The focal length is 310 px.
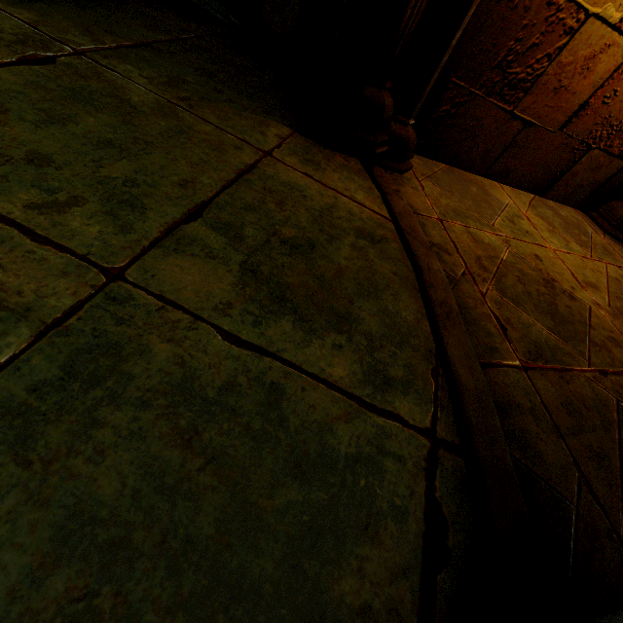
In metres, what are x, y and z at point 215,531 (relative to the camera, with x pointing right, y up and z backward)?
(-0.21, -0.48, -0.68)

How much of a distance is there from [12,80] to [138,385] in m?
1.55

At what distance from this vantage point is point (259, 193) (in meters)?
1.47

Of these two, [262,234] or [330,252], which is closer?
[262,234]

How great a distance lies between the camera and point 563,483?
3.80 ft

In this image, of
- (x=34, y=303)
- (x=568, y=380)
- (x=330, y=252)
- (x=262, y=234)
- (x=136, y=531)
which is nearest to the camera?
(x=136, y=531)

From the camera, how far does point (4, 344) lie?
2.45 feet

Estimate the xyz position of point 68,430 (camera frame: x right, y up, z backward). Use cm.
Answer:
(-54, -26, -69)

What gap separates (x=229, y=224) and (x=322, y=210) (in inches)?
20.2

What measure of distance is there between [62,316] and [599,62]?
3.66 m

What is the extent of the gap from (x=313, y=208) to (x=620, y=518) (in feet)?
5.75

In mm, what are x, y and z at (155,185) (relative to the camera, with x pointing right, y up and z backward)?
(-629, 508, -1255)

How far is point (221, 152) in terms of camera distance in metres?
1.56

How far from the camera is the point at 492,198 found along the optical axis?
2.73 meters

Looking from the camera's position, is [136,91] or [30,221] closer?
[30,221]

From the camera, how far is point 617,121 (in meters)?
2.69

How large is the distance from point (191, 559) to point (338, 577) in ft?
1.07

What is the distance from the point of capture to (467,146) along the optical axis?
2.71 meters

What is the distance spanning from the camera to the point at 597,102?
2.54 metres

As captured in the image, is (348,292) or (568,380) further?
(568,380)

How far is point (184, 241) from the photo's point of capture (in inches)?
44.6

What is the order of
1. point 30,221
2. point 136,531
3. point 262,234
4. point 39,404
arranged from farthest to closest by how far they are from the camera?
point 262,234 > point 30,221 > point 39,404 > point 136,531

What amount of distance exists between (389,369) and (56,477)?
940 mm
